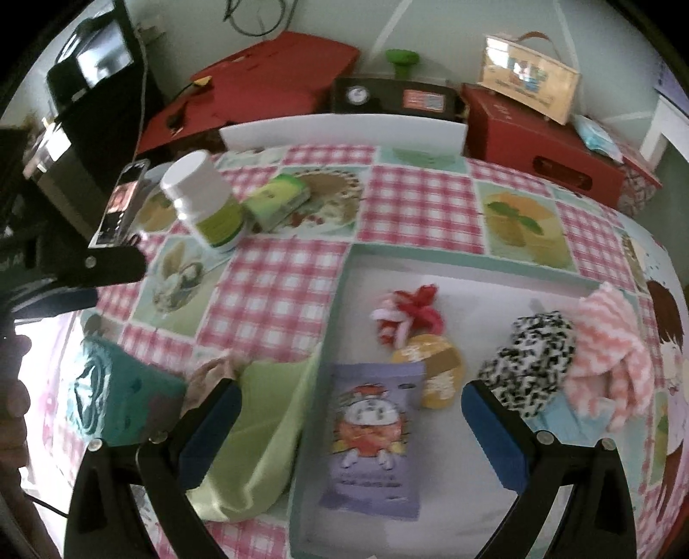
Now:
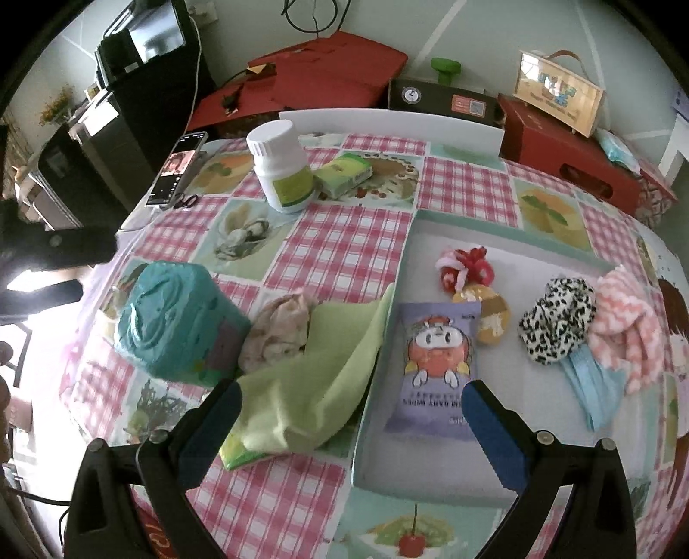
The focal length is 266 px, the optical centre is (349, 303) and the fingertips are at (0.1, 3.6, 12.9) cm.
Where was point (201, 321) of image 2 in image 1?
[127, 407]
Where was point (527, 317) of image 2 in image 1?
[487, 369]
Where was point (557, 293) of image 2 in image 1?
[525, 340]
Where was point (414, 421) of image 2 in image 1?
[349, 498]
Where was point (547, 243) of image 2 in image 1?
[517, 267]
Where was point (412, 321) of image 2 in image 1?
[343, 390]
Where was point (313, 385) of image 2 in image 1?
[242, 460]
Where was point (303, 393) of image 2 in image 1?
[233, 469]
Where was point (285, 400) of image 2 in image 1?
[215, 478]
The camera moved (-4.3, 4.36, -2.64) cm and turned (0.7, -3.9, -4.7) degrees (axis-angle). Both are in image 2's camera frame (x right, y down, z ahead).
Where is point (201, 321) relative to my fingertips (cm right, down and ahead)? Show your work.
Same point in image 1: (127, 407)
Lens distortion: too large to triangulate
Estimated depth ≈ 14.4 cm
Right of the camera ≈ -9.0 cm
Down from the camera ≈ 1.1 cm
Offset = (right, down, depth) − fingertips = (-9.0, 1.1, 14.4) − (0.1, 3.6, 12.9) = (-9.1, -2.5, 1.5) cm
Would closing now pinch that exact spot? no
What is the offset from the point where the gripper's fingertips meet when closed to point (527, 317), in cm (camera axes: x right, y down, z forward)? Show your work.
Same point in image 1: (487, 369)
Lens distortion: too large to triangulate
Estimated depth ≈ 17.9 cm
Right of the camera ≈ 14.4 cm
Down from the camera ≈ 1.1 cm
Offset = (right, down, depth) − fingertips = (14.4, 1.1, 17.9) − (0.1, 3.6, 12.9) = (14.3, -2.5, 5.0) cm
Would closing now pinch that exact spot? no
